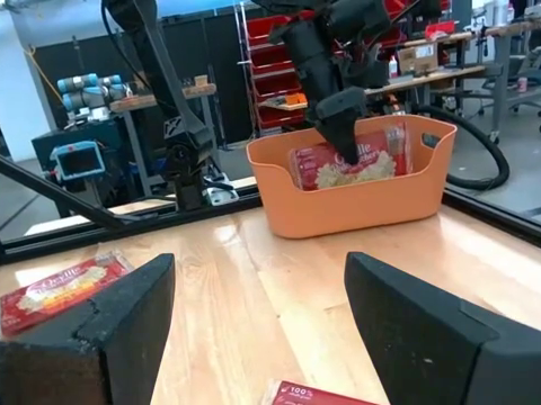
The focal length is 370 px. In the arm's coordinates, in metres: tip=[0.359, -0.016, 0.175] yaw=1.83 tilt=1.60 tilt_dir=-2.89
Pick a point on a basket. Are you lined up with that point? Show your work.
Basket: at (396, 200)
Where the gripper would land if lowered vertically: below the picture
Gap right in the picture ≈ 0.188 m
Gap up in the picture ≈ 0.349 m
Picture right, in the arm's axes = (cos(yaw), sin(yaw)) = (cos(1.83), sin(1.83)) = (-0.256, 0.967)
Picture up, in the arm's axes = (-sin(yaw), cos(yaw)) = (-0.967, -0.256)
Move = gap right × picture right + gap up × picture up = 0.188 × (-0.256, 0.967) + 0.349 × (-0.967, -0.256) = (-0.386, 0.092) m
Target = tip + move = (0.359, -0.016) + (-0.386, 0.092) = (-0.027, 0.076) m
Distance to move = √((-0.386)² + 0.092²) = 0.397 m
Lined up (within 0.02 m)? 0.397 ≥ 0.02, so no
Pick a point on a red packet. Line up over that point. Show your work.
Red packet: at (40, 299)
Where the gripper would land if lowered vertically: below the picture
Gap right in the picture ≈ -0.276 m
Gap up in the picture ≈ 0.289 m
Picture right, in the arm's axes = (cos(yaw), sin(yaw)) = (cos(1.83), sin(1.83)) = (-0.256, 0.967)
Picture up, in the arm's axes = (-sin(yaw), cos(yaw)) = (-0.967, -0.256)
Move = gap right × picture right + gap up × picture up = -0.276 × (-0.256, 0.967) + 0.289 × (-0.967, -0.256) = (-0.209, -0.341) m
Target = tip + move = (0.359, -0.016) + (-0.209, -0.341) = (0.150, -0.357) m
Distance to move = √((-0.209)² + (-0.341)²) = 0.400 m
Lined up before the move (within 0.02 m)? 0.400 ≥ 0.02, so no
